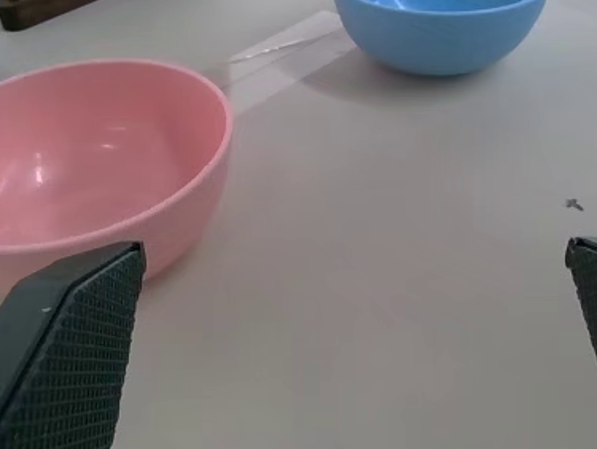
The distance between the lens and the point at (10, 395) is 2.4 inches.
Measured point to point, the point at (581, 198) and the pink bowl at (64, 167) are 9.7 inches apart.
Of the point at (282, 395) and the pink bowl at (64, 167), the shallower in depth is the point at (282, 395).
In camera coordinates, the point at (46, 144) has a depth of 12.3 inches.
